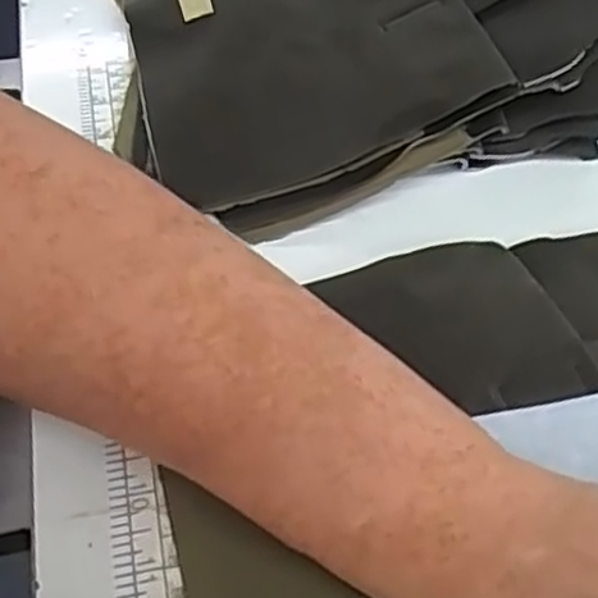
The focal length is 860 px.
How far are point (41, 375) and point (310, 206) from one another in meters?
0.149

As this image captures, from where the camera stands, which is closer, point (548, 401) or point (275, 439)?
point (275, 439)

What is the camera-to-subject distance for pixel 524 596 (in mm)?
223

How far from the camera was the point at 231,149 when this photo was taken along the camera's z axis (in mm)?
376

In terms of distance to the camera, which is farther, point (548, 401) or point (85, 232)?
point (548, 401)

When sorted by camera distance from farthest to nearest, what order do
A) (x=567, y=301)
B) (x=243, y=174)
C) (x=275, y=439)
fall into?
(x=243, y=174)
(x=567, y=301)
(x=275, y=439)

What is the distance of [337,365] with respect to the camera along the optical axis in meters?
0.246

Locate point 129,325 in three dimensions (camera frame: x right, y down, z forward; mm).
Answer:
(-47, 7, 239)

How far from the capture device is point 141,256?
0.243 m

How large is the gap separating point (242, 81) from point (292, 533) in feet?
0.740

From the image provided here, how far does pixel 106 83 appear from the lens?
41.5 cm

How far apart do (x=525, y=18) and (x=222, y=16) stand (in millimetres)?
146

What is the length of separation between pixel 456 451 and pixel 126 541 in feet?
0.355

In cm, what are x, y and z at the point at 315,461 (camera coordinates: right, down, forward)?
(0.4, 4.3, 23.5)

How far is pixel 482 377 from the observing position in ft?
1.014

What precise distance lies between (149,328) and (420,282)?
0.427ft

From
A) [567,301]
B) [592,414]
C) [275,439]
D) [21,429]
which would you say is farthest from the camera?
[21,429]

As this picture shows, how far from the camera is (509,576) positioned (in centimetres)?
22.6

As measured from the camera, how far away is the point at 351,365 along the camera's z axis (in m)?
0.248

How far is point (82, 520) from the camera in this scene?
278 millimetres

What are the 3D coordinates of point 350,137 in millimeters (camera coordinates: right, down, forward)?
(22, -69, 364)

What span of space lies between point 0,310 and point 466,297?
0.172m
